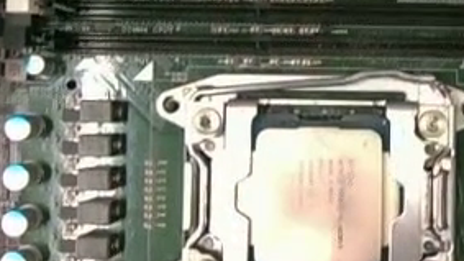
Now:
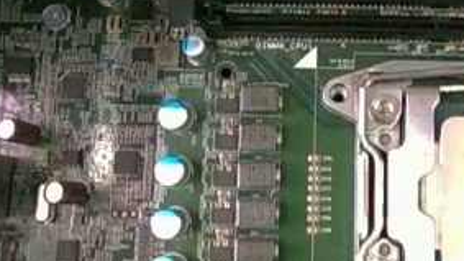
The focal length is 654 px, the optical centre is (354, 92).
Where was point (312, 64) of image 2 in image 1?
[148, 77]
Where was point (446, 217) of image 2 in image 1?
[260, 217]
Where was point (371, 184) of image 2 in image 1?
[197, 187]
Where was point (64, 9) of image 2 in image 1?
out of view
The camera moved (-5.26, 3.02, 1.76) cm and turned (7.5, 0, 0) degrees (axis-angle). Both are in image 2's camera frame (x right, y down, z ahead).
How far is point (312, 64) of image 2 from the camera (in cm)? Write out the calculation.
Match in image 1: (148, 77)
Lens distortion: small
Corrected for the turn = (148, 77) rotated by (-7.5, 0, 0) degrees = (147, 163)
Shift in x = 147 - 312 = -165 px
Pixels from centre = 147 - 354 = -207 px
Depth = (focal length · move right - pixels from centre · move ahead) / shift = (654 · (-5.26) - (-207) · 1.76) / (-165) = (-3440.04 - (-364.32)) / (-165) = -3075.72 / (-165) = 18.6 cm
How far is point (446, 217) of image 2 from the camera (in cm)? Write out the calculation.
Match in image 1: (260, 217)
Lens distortion: small
Corrected for the turn = (260, 217) rotated by (-7.5, 0, 0) degrees = (257, 309)
Shift in x = 257 - 446 = -189 px
Pixels from centre = 257 - 354 = -97 px
Depth = (focal length · move right - pixels from centre · move ahead) / shift = (654 · (-5.26) - (-97) · 1.76) / (-189) = (-3440.04 - (-170.72)) / (-189) = -3269.32 / (-189) = 17.3 cm
